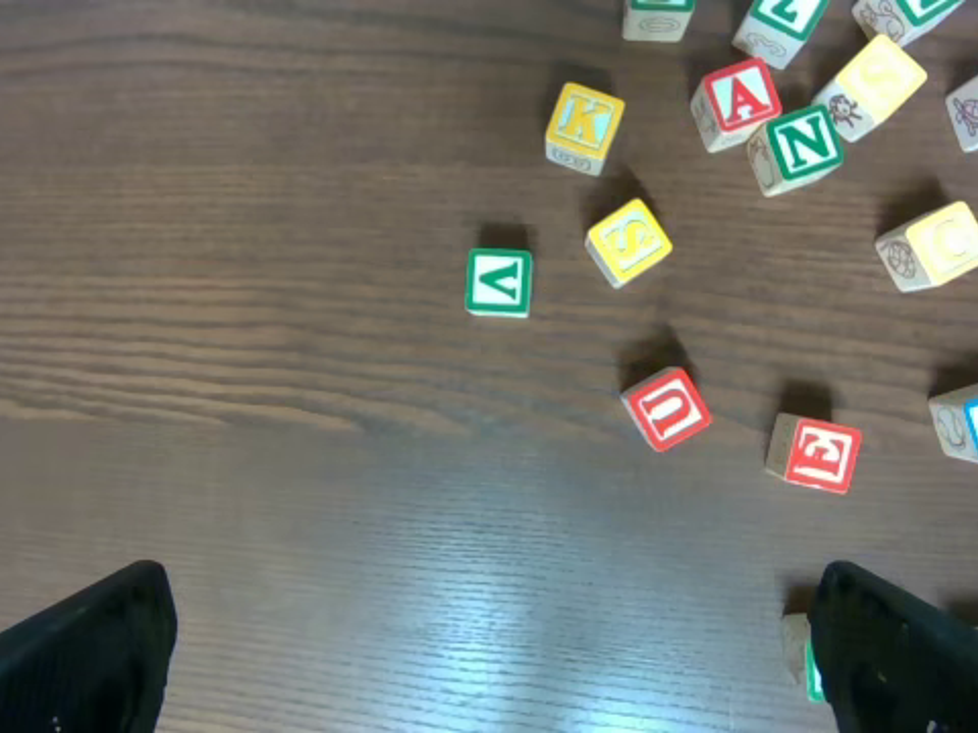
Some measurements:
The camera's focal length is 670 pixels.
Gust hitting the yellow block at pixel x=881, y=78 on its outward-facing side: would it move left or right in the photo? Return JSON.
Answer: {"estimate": "left"}
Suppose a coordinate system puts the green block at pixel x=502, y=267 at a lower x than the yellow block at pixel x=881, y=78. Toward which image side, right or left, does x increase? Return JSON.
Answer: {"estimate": "right"}
